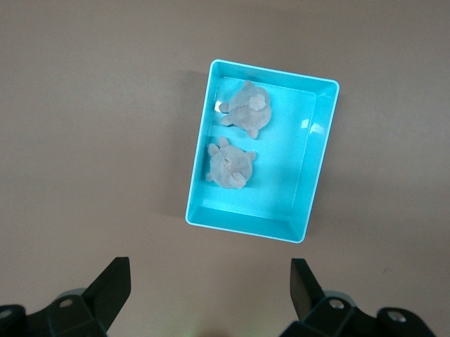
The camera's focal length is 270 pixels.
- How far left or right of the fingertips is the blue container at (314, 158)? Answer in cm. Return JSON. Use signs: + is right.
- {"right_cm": 18.7}
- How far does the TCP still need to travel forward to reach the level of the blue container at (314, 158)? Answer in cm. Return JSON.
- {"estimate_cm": 39.4}
